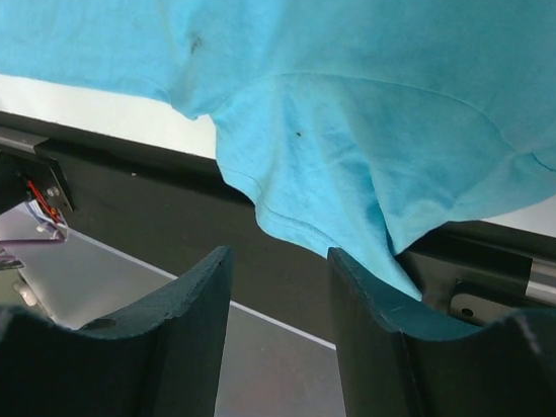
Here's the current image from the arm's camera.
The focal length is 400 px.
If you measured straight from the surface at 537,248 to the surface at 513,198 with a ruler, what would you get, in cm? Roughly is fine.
5 cm.
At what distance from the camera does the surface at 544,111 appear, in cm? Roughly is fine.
14 cm.
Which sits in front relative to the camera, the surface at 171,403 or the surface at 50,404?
The surface at 50,404.
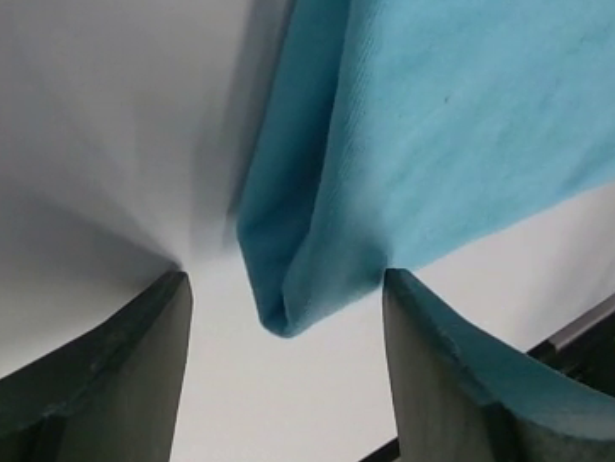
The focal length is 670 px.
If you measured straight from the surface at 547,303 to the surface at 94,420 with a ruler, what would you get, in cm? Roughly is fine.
33 cm.
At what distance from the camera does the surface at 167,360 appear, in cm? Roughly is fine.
12 cm.
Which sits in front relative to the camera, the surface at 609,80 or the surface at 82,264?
The surface at 82,264.
